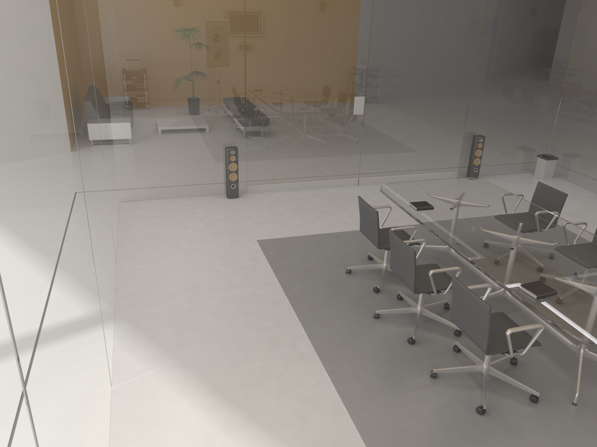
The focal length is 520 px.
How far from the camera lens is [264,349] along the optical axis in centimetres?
406

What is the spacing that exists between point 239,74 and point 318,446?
4890mm

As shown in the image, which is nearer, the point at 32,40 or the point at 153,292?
the point at 32,40

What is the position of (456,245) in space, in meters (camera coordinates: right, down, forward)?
(1.29, 0.18, 4.23)

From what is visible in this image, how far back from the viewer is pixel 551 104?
829cm

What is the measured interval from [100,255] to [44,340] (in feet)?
7.04

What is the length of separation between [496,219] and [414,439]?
2334mm

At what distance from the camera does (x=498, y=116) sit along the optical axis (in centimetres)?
809

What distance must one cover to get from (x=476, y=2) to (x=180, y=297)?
5764mm

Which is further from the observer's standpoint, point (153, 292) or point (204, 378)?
point (153, 292)

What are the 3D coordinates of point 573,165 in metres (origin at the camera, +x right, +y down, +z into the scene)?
(4.35, -0.93, 8.17)

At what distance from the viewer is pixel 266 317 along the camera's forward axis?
14.7ft

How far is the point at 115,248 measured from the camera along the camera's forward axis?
17.6ft

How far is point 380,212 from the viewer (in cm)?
681

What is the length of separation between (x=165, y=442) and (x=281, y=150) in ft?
15.5

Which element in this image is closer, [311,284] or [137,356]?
[137,356]

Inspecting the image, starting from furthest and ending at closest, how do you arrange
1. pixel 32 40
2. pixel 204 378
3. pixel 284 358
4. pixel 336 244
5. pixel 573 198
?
pixel 573 198
pixel 336 244
pixel 284 358
pixel 204 378
pixel 32 40

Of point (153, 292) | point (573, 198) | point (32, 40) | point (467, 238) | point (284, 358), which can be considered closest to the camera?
point (32, 40)

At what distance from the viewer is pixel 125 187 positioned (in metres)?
6.82

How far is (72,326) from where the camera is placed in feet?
7.11

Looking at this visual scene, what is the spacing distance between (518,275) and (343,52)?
4269 mm

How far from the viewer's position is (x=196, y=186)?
709cm

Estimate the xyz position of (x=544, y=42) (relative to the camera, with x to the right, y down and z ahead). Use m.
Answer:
(3.72, -2.74, 7.81)
